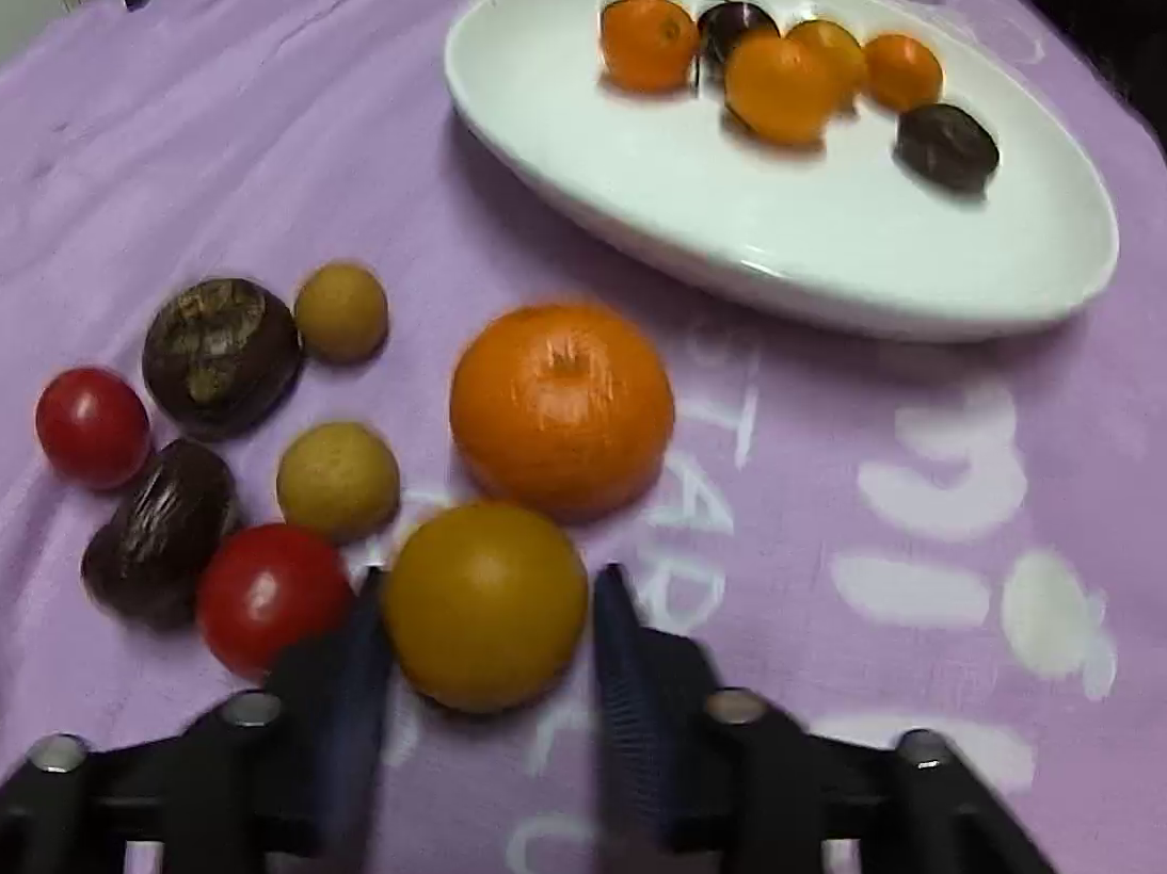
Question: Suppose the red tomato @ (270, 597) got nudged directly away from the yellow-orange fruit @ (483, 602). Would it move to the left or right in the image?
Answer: Left.

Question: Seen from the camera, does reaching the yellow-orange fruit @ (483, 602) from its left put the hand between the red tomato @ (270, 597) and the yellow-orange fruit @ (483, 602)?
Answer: Yes.

